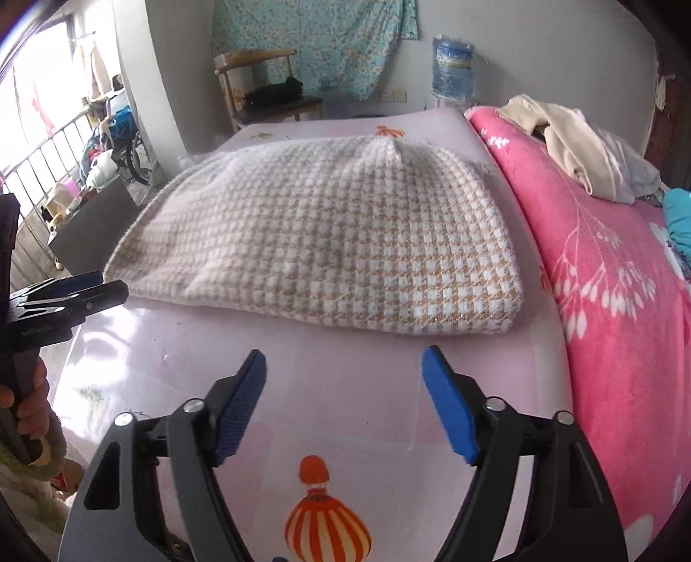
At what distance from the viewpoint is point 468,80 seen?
42.62 inches

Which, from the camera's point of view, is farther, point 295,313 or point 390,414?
point 295,313

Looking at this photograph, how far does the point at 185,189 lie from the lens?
320 millimetres

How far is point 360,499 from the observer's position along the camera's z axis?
0.13 m

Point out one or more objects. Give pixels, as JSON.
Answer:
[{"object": "pink floral blanket", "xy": [605, 281]}]

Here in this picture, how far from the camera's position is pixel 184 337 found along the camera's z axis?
222mm

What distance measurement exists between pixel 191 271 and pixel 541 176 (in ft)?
1.55

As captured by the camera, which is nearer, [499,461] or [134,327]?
[499,461]

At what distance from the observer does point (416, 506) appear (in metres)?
0.12

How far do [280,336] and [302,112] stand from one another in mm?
1192

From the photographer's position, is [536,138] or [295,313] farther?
[536,138]

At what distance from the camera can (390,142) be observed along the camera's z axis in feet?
0.94

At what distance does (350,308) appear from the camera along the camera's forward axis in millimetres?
199

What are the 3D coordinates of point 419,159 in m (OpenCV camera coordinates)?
(0.089, -0.148, 0.277)

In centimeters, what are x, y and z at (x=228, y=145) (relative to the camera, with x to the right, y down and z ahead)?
(-27.9, -34.4, 53.9)

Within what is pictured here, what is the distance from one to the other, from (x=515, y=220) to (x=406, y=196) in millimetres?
141

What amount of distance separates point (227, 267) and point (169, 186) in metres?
0.25

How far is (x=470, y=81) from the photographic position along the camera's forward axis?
1095 millimetres
